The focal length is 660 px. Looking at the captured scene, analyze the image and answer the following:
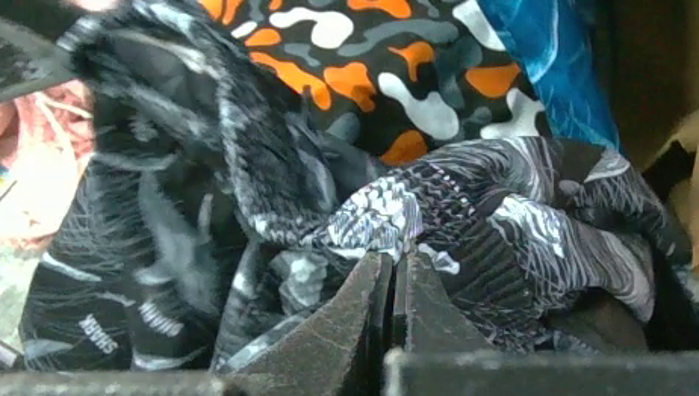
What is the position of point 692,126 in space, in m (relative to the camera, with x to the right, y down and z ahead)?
(0.155, -0.033, 0.281)

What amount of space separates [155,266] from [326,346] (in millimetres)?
217

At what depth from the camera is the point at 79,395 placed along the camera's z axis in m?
0.035

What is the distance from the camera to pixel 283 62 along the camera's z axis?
0.413m

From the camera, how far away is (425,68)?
15.39 inches

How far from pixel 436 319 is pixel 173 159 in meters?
0.191

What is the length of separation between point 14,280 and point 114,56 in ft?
1.466

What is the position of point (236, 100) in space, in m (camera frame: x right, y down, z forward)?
(-0.034, -0.030, 0.208)

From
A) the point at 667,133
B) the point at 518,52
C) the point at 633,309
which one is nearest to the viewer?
the point at 633,309

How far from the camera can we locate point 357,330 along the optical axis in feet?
0.311

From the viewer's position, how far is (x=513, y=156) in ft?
0.601

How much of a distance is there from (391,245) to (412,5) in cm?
30.3

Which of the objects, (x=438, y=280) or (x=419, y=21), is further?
(x=419, y=21)

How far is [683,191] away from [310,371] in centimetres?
27.3

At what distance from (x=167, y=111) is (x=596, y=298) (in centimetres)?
15.2

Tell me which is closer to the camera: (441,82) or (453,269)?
(453,269)

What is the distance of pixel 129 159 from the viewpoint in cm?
27.3

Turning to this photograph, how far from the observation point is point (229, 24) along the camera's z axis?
44.9 centimetres

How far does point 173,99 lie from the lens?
227 mm

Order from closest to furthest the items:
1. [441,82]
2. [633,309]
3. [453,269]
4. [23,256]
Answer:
[453,269] → [633,309] → [441,82] → [23,256]

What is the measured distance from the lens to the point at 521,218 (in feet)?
0.550

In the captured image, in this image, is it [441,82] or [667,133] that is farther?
[441,82]

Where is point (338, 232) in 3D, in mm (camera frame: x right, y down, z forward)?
(-2, 8, 160)
